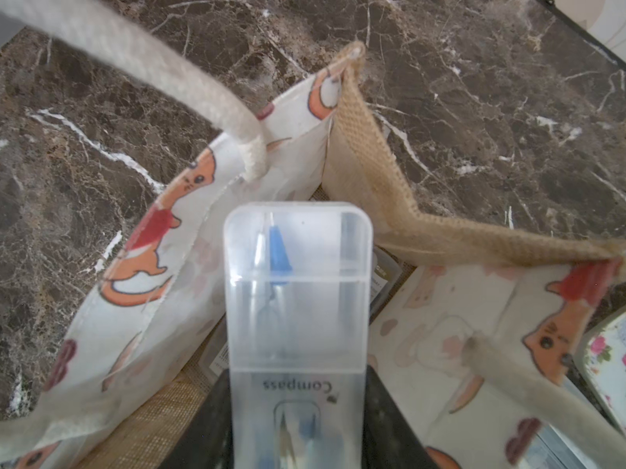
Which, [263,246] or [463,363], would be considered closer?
[263,246]

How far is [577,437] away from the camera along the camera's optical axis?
8.3cm

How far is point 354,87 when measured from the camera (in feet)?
0.32

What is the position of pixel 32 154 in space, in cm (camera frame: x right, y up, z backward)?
(-26.9, 7.1, -23.4)

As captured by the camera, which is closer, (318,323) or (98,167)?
(318,323)

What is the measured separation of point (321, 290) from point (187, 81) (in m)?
0.07

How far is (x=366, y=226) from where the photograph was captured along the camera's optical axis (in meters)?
0.08

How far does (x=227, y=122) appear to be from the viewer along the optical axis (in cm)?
8.2

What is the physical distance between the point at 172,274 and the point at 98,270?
0.17 m

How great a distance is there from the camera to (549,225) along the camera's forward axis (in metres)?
0.25

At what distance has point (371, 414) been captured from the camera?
75 millimetres

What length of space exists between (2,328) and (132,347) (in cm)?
22.6

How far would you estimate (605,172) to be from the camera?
0.26 meters

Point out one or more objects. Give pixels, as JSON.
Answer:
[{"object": "rope handle", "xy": [167, 68]}]

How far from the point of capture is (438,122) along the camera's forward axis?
0.26 meters

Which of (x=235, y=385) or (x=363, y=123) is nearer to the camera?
(x=235, y=385)

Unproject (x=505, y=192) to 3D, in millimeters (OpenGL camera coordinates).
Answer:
(178, 37, -256)

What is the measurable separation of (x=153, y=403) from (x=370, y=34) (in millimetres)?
347
